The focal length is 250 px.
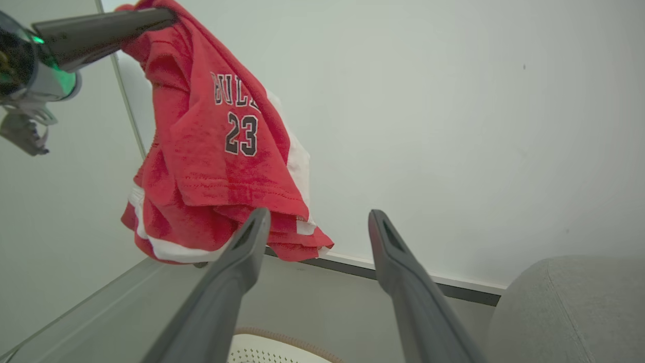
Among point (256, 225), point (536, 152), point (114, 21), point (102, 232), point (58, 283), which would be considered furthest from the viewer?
point (102, 232)

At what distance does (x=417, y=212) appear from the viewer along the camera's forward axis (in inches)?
25.92

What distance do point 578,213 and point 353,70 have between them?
586mm

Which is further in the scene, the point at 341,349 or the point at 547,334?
the point at 341,349

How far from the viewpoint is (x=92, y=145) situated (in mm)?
686

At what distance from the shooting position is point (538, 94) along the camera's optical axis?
478 millimetres

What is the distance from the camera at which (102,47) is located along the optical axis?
15.9 centimetres

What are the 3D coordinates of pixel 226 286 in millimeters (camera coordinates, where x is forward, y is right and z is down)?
(69, -28, 30)

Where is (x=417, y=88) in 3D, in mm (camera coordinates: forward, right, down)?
(562, 206, -203)

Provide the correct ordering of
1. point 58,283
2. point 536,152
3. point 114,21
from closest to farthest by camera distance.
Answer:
point 114,21 → point 536,152 → point 58,283

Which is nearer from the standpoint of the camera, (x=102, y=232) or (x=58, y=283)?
(x=58, y=283)

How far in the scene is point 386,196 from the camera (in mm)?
677

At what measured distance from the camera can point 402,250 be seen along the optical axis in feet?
0.271

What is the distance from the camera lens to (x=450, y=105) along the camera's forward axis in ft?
1.791

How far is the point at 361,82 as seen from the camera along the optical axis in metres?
0.604

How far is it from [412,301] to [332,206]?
2.277 ft

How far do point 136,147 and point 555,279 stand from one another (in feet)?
3.527

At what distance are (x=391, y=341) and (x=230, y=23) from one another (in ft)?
3.032

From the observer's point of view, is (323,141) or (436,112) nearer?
(436,112)

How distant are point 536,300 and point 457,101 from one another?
1.297ft

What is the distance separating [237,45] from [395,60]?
0.427 m

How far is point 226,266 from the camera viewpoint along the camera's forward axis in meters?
0.074

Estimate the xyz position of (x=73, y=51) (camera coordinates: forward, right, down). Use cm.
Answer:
(14.8, -15.1, -7.9)
